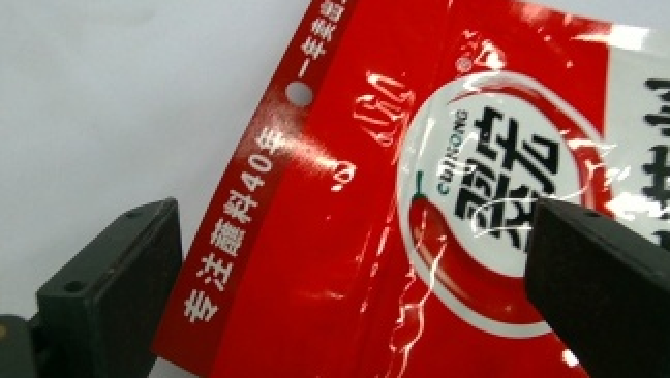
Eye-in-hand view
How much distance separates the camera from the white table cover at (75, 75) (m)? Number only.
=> 0.151
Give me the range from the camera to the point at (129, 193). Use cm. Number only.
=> 13.1
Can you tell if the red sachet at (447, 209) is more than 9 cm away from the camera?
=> yes
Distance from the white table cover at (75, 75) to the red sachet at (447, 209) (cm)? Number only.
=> 13.2
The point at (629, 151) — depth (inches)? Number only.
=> 5.6
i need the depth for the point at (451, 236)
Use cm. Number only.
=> 12.4
